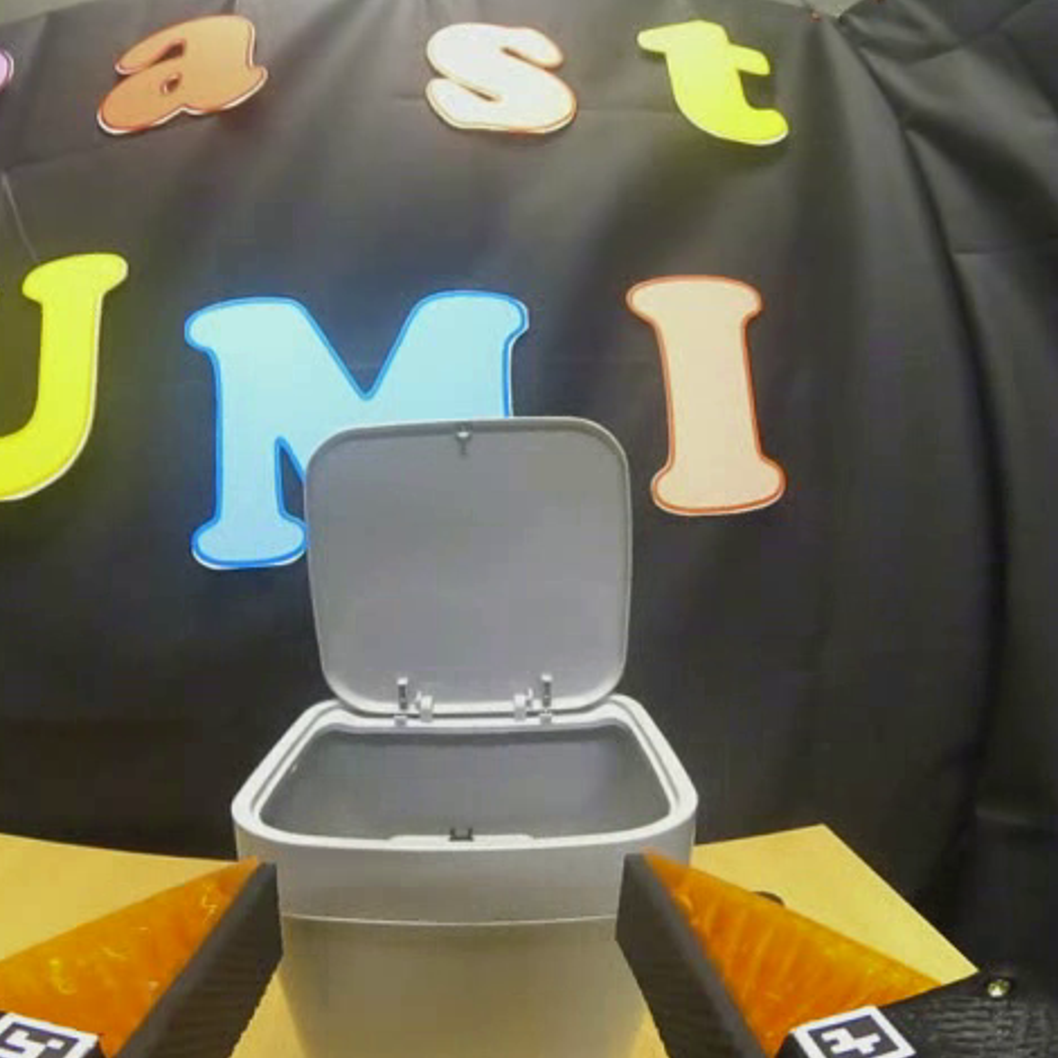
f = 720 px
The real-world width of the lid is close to 0.20 m.
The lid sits 0.43 m from the camera.
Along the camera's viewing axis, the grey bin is 0.46 m out.
